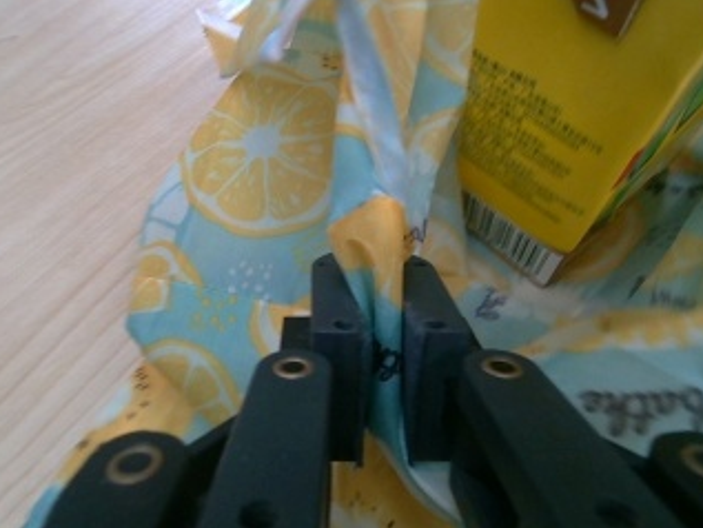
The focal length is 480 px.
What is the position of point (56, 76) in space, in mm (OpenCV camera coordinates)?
(-144, -91, 223)

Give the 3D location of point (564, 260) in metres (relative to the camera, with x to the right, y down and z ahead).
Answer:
(0.060, -0.001, 0.140)

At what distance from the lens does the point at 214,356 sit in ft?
0.463

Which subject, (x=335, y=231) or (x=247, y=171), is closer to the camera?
(x=335, y=231)

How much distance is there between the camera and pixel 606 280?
0.149 meters

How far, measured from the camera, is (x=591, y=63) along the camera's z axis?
0.315 ft

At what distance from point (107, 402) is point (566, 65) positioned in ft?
0.522

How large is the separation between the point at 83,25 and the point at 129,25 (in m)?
0.027

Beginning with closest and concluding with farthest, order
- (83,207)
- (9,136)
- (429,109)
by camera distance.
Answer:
(429,109), (83,207), (9,136)

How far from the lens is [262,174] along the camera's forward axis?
16.4cm

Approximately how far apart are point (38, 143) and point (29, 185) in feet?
0.076

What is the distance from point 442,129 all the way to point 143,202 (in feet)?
0.429

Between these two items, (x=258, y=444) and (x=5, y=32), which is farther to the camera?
(x=5, y=32)

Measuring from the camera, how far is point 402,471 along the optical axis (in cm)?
8.4

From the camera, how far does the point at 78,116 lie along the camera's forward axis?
0.689 feet

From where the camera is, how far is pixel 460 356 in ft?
0.256

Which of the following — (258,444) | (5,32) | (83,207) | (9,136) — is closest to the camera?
(258,444)

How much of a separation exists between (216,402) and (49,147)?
0.150 m

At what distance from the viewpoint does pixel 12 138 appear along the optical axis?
8.21 inches

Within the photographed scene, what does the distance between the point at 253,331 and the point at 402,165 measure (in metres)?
0.076

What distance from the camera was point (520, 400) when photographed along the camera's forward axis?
0.212 ft

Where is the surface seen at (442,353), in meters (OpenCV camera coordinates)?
(0.014, 0.014, 0.078)
